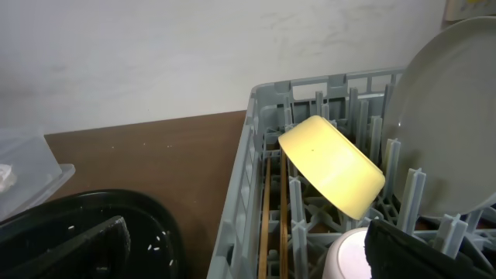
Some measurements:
In 3D, how far are the fingertips from the plate near (x=439, y=117)?
Straight-line range from the fingertips to the plate near (x=439, y=117): 286 mm.
